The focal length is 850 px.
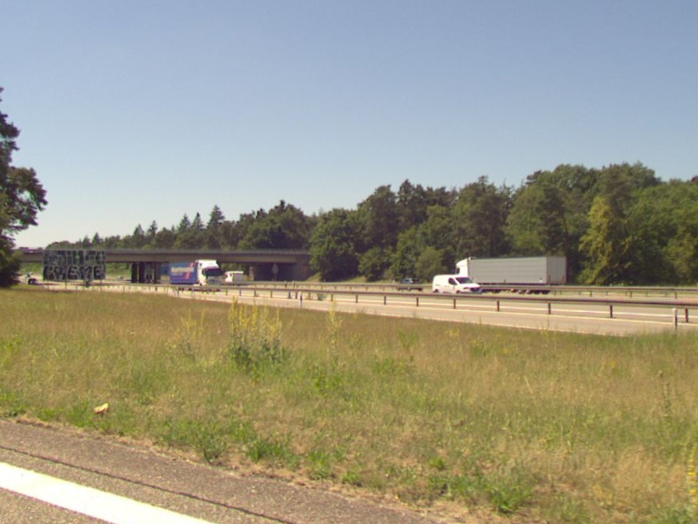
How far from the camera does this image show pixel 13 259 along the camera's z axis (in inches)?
2423

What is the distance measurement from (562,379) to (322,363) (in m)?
2.90

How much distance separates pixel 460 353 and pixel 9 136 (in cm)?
4830

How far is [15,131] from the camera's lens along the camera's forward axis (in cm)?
5435

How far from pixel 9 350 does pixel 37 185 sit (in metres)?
62.8

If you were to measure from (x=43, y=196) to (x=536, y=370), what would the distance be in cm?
6569

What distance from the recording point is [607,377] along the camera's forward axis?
33.1ft

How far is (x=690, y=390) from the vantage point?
8890mm

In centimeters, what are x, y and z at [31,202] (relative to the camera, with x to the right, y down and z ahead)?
(-2656, -486, 6935)

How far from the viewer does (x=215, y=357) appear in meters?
10.3

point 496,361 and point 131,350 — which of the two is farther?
point 496,361

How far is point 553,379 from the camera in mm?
10156

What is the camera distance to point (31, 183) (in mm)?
68139

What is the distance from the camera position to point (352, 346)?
42.8 ft

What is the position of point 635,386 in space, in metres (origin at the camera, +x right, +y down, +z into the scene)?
(2.98, 1.26, 9.15)

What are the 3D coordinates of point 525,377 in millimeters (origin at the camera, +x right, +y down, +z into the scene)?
(2093, 1328, 10305)

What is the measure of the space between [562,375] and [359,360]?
2433mm

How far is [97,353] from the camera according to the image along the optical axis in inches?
404

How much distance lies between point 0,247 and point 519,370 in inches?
2131
